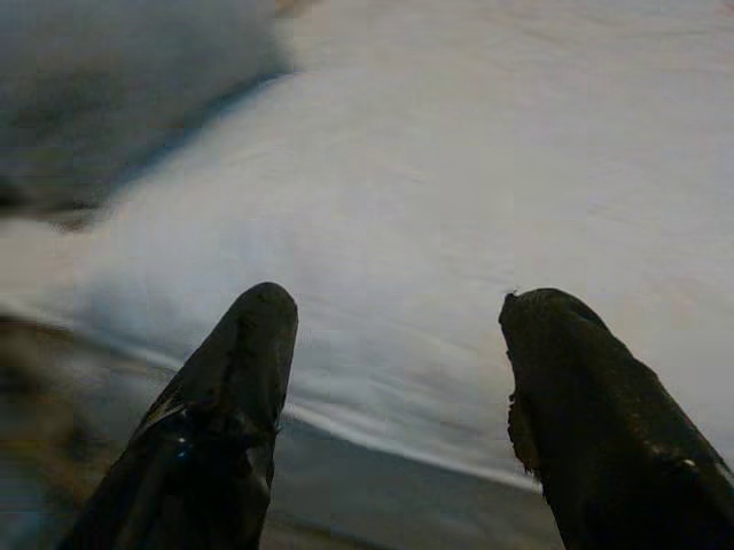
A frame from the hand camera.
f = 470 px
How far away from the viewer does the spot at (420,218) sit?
The camera sees the spot at (420,218) at a depth of 0.386 m.

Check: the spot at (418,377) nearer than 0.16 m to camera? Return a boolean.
False

